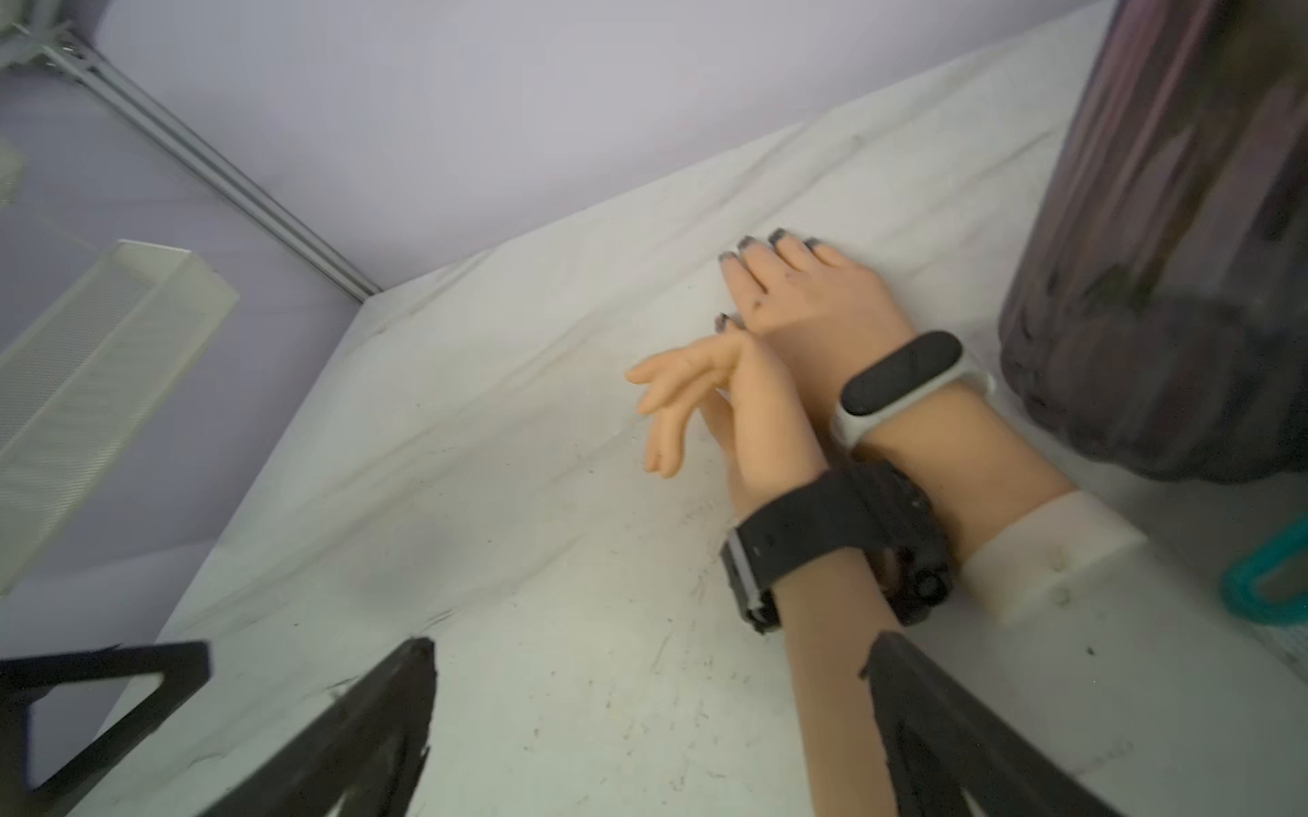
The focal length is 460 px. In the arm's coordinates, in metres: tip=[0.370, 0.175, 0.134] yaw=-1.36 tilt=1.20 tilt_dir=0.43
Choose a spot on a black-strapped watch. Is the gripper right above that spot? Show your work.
Black-strapped watch: at (865, 508)
Going straight down, the gripper lands at: (801, 725)
Offset right in the image ~ 0.047 m
Offset up in the image ~ 0.050 m
Image right, in the arm's axes = (cos(yaw), sin(yaw)) = (cos(-1.36), sin(-1.36)) = (0.209, -0.978)
Image up, in the arm's axes = (-sin(yaw), cos(yaw)) = (0.978, 0.209)
Move = offset right * image right + offset up * image up = 0.047 * (0.209, -0.978) + 0.050 * (0.978, 0.209) = (0.059, -0.036) m
Target = tip + move = (0.370, 0.175) + (0.059, -0.036) = (0.429, 0.139) m
Length of the move = sqrt(0.059**2 + (-0.036)**2) = 0.069 m
Lined up (within 0.02 m)? 0.069 >= 0.02, so no
